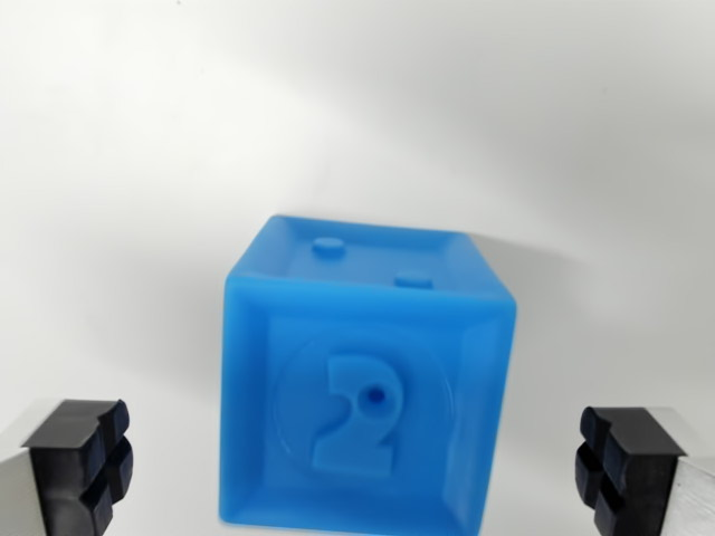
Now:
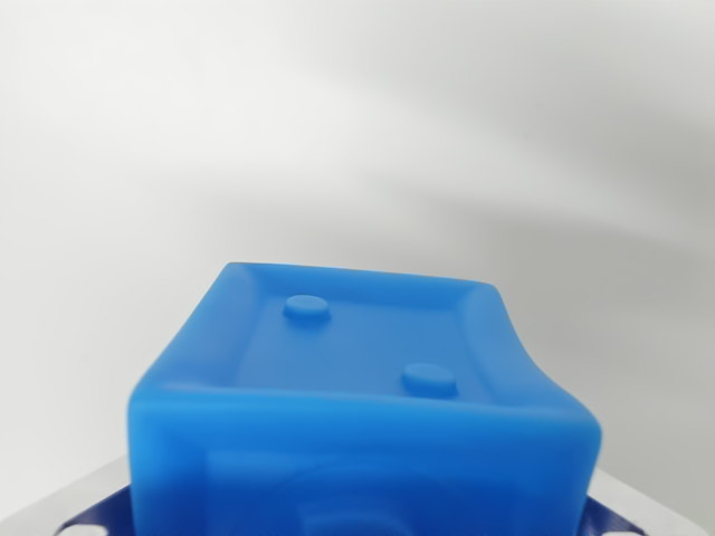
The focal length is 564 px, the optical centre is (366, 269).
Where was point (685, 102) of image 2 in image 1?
out of view
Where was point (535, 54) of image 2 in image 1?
out of view
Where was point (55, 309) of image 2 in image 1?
out of view
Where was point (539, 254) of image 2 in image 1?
out of view
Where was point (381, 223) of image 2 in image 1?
out of view
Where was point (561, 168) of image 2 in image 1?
out of view
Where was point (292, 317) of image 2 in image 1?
moved
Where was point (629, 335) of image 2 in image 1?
out of view
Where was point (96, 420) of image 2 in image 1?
out of view
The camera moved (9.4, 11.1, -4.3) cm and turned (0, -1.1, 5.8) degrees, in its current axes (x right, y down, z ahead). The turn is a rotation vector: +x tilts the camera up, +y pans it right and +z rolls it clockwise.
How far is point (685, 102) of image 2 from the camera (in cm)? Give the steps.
Same point in image 1: out of view, so can't triangulate
Depth by eye ≈ 21.4 cm
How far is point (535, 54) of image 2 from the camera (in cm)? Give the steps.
Same point in image 1: out of view, so can't triangulate
Depth by eye ≈ 20.9 cm
